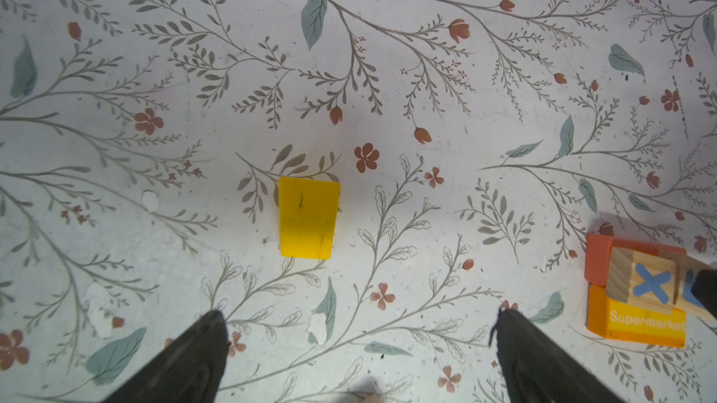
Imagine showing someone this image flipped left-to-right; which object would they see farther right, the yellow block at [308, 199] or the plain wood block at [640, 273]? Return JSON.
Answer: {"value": "the yellow block"}
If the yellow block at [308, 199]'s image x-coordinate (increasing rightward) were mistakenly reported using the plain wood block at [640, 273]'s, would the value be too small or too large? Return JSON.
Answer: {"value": "too large"}
